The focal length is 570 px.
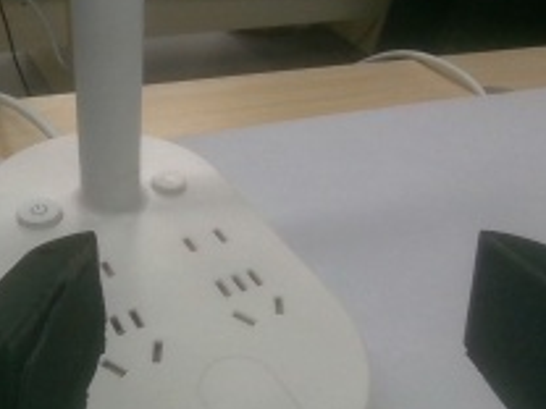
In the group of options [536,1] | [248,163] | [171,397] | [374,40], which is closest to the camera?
[171,397]

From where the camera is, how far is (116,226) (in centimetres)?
20.6

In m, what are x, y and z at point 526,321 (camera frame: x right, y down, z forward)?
(0.037, 0.017, 0.085)

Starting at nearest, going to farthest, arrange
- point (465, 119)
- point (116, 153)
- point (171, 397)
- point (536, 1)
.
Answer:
1. point (171, 397)
2. point (116, 153)
3. point (465, 119)
4. point (536, 1)

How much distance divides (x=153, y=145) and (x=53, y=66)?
1242 mm

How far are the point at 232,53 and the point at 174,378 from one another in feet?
6.079

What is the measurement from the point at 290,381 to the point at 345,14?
1667 millimetres

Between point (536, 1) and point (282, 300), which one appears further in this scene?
point (536, 1)

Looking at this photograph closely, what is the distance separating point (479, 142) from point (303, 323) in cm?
22.8

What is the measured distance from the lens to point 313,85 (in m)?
0.445

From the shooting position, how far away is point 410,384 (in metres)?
0.208

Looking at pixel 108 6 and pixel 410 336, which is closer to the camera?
pixel 108 6

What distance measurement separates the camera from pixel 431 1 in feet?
4.888

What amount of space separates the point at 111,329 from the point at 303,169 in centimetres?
16.5

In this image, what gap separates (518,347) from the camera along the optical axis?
8.7 centimetres

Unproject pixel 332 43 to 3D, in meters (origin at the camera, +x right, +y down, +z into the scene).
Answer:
(0.206, -0.576, 2.094)

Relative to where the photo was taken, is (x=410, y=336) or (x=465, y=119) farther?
(x=465, y=119)

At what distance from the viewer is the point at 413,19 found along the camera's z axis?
1.550m

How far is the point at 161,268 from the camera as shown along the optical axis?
19.2 cm

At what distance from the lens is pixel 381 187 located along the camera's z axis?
1.010 feet

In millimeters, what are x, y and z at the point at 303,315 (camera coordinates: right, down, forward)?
(10, 37, 186)

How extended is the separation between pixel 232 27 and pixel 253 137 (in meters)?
1.300

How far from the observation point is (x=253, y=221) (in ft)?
0.727
